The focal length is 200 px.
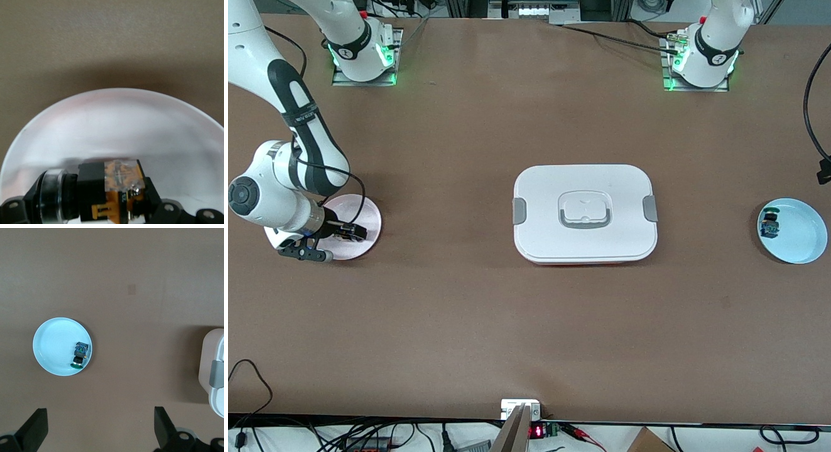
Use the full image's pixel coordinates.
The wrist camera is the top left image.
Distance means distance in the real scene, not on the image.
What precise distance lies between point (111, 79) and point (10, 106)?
8.0 centimetres

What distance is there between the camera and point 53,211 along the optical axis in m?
0.117

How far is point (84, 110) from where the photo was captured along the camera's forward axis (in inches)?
5.62

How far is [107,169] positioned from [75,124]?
39 millimetres

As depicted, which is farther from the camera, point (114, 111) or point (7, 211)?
point (114, 111)

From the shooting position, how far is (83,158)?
15.6 centimetres

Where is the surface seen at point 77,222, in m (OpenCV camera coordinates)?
(-0.029, 0.094, 0.171)

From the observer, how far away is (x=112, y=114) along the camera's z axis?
5.63 inches

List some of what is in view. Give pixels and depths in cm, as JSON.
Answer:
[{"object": "orange switch", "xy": [101, 193], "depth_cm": 11.7}, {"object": "pale pink plate", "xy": [162, 126], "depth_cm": 14.2}]

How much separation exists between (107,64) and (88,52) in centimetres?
1.5

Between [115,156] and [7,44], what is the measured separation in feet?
0.369

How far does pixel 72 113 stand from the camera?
143 millimetres

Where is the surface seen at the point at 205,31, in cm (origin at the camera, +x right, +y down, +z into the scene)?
(5.9, -5.1, 12.8)

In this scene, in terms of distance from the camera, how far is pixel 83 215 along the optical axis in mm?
118

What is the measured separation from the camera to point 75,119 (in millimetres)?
146

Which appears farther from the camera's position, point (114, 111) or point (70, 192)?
point (114, 111)

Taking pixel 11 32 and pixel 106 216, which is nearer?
pixel 106 216

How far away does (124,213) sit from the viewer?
0.378ft
